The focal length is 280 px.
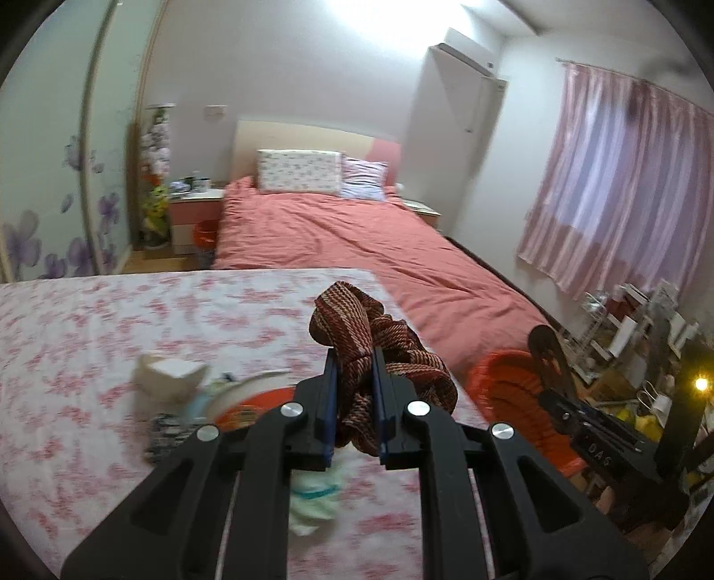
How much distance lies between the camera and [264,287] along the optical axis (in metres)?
0.460

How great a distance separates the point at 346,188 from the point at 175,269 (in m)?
1.455

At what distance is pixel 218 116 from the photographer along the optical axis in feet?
5.264

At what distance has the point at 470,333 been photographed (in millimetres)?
912

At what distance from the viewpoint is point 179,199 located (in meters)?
1.571

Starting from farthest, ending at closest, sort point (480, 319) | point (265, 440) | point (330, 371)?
point (480, 319) → point (330, 371) → point (265, 440)

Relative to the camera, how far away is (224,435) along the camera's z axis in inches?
2.47

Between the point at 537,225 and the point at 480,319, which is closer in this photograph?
the point at 480,319

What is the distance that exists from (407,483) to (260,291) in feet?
1.201

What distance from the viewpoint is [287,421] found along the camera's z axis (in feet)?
0.228

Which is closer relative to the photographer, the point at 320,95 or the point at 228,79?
the point at 228,79

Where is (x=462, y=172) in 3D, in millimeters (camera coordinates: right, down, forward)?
(1222, -1378, 2789)

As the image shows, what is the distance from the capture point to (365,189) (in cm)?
217.2

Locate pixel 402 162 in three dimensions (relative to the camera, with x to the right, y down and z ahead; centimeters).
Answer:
(45.5, -127.5, 246.4)

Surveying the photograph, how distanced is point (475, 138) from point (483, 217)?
0.958 metres

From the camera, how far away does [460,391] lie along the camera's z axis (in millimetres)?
351

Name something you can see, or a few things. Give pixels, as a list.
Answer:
- brown striped scrunchie (379, 339)

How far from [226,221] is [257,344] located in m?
1.251
